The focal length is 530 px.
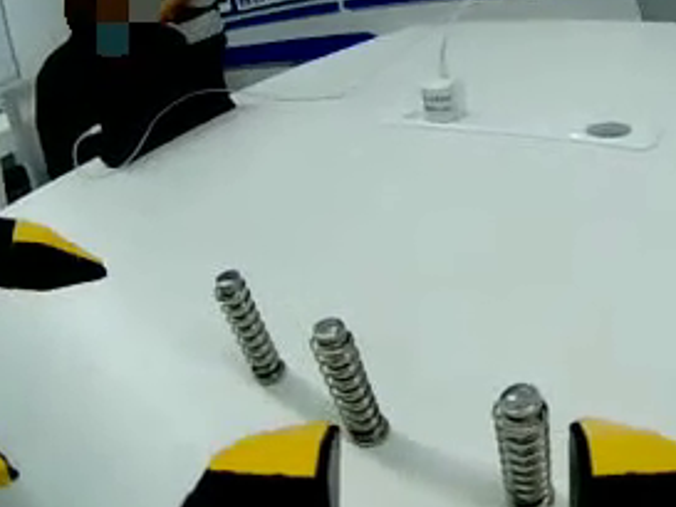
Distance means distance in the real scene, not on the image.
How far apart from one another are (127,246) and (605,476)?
427mm

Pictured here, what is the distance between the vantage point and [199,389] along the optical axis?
25.8 cm

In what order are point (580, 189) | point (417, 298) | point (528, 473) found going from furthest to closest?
point (580, 189)
point (417, 298)
point (528, 473)

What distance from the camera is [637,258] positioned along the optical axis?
24.9cm

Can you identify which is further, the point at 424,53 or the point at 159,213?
the point at 424,53

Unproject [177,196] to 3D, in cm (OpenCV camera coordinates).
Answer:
(-16.5, -5.3, 51.1)

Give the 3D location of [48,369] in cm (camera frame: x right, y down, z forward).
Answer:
(-19.4, 8.1, 30.1)

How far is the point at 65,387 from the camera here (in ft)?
0.925

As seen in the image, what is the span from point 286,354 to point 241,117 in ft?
1.767

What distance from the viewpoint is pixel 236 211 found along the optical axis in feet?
1.445

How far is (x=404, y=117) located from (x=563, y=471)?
1.486ft

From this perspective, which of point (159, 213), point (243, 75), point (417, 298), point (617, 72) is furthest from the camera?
point (243, 75)

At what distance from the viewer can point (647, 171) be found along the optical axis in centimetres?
32.3

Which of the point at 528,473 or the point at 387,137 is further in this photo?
the point at 387,137

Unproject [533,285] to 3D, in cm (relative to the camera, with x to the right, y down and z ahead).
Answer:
(10.1, 1.8, 25.8)

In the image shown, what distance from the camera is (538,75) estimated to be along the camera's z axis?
0.582m

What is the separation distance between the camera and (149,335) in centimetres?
31.0

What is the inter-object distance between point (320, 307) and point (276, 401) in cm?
7.1

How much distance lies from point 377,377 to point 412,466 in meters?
0.055

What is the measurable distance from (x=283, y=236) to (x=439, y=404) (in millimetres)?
202

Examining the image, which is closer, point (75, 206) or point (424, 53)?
point (75, 206)

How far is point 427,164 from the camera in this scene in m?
0.427

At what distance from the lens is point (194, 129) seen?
2.434 feet
